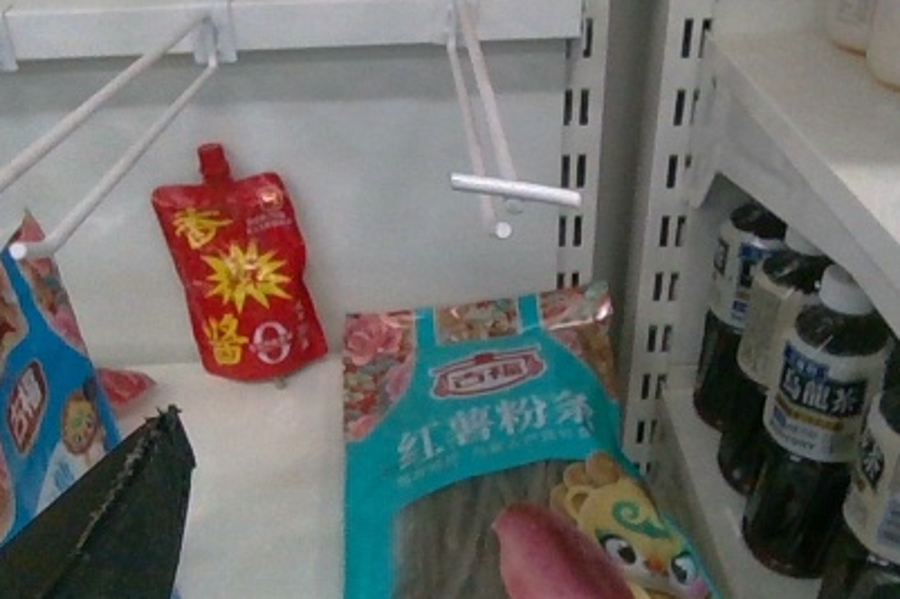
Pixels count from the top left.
the teal noodle packet @ column 533, row 566 distance (gripper tips)	381 mm
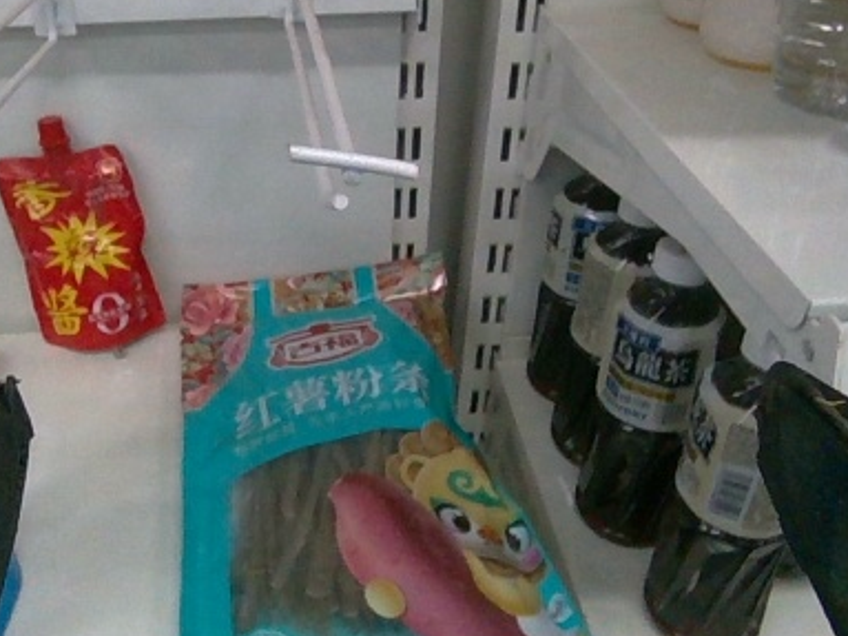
the teal snack packet @ column 366, row 513 distance (gripper tips)	389 mm
